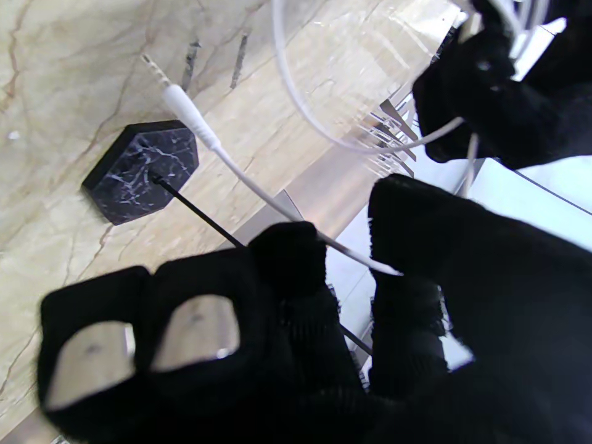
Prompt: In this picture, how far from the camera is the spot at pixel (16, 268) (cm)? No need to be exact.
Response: 24 cm.

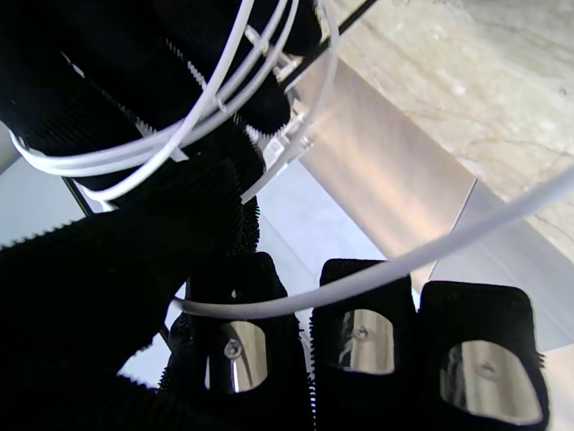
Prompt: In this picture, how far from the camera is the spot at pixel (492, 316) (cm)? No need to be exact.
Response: 7 cm.

